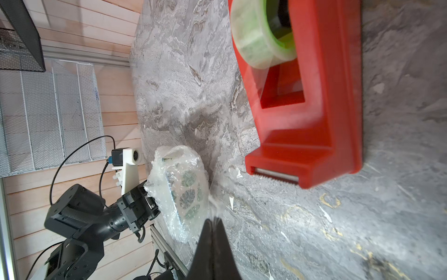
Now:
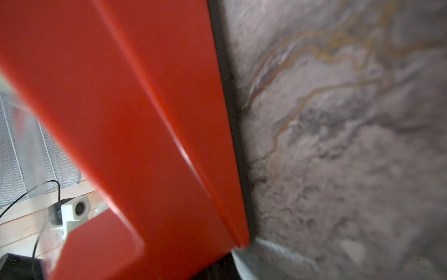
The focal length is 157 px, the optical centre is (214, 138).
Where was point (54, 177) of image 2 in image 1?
[83, 151]
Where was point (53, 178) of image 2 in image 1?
[84, 154]
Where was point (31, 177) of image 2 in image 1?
[66, 150]
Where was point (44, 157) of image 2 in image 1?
[79, 134]
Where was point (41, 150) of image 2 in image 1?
[78, 128]
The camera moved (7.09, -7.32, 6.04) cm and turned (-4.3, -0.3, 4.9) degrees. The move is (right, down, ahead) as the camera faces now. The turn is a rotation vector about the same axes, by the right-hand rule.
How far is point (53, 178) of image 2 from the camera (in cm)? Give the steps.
Match in image 1: (84, 154)
Lens distortion: small
Without the rotation = (84, 154) rotated by (4.3, 0.3, -4.9) degrees = (88, 153)
Disparity in x = 88 - 53 = 35 px
Pixels from centre = 88 - 214 = -126 px
Depth = (focal length * move right - pixels from centre * move ahead) / disparity = (157 * 7.09 - (-126) * 6.04) / 35 = (1113.13 - (-761.04)) / 35 = 1874.17 / 35 = 53.5 cm
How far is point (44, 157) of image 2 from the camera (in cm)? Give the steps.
Match in image 1: (79, 134)
Lens distortion: small
Without the rotation = (79, 134) rotated by (4.3, 0.3, -4.9) degrees = (80, 134)
Disparity in x = 80 - 44 = 36 px
Pixels from centre = 80 - 214 = -134 px
Depth = (focal length * move right - pixels from centre * move ahead) / disparity = (157 * 7.09 - (-134) * 6.04) / 36 = (1113.13 - (-809.36)) / 36 = 1922.49 / 36 = 53.4 cm
